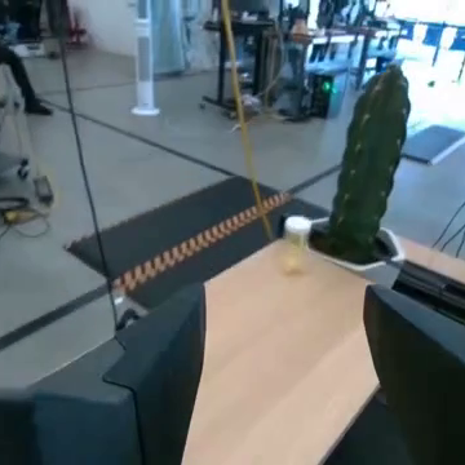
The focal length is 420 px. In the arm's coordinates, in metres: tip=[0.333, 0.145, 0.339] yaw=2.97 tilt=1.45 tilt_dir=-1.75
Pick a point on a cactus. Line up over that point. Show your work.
Cactus: at (364, 160)
Where the gripper would land: below the picture
Gap right in the picture ~ 0.135 m
Gap up in the picture ~ 0.390 m
Picture right, in the arm's axes = (cos(yaw), sin(yaw)) = (cos(2.97), sin(2.97)) = (-0.985, 0.171)
Picture up, in the arm's axes = (-sin(yaw), cos(yaw)) = (-0.171, -0.985)
Move = gap right * picture right + gap up * picture up = 0.135 * (-0.985, 0.171) + 0.390 * (-0.171, -0.985) = (-0.200, -0.361) m
Target = tip + move = (0.333, 0.145) + (-0.200, -0.361) = (0.133, -0.216) m
Distance to move = sqrt((-0.200)**2 + (-0.361)**2) = 0.413 m
Lined up to begin with (within 0.02 m)? 0.413 >= 0.02, so no
